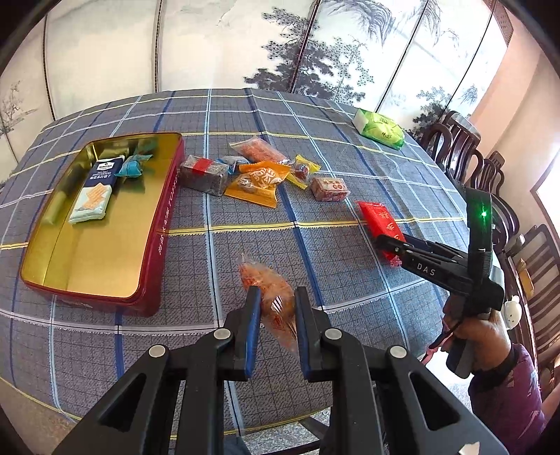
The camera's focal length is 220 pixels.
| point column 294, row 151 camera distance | 36.7 cm |
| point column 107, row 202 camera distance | 22.3 cm |
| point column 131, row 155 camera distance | 26.5 cm |
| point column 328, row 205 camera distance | 30.3 cm |
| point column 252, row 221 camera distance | 25.7 cm |
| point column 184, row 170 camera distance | 24.2 cm |
